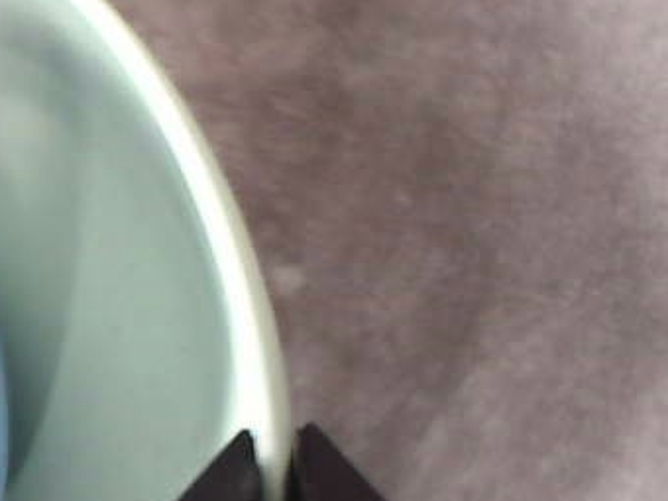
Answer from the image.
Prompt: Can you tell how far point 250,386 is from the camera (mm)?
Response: 130 millimeters

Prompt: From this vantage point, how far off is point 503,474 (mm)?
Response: 186 millimeters

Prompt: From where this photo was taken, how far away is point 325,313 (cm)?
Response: 20.9 centimeters

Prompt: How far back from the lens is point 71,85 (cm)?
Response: 16.0 centimeters

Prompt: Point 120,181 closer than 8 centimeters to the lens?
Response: no

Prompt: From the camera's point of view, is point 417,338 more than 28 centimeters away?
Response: no

